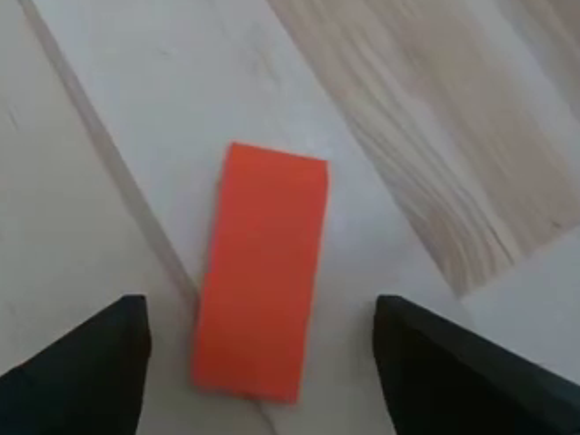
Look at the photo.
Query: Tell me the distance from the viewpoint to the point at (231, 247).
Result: About 102 mm from the camera.
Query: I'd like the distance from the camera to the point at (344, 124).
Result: I'd estimate 114 mm.
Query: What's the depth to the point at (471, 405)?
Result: Estimated at 85 mm.
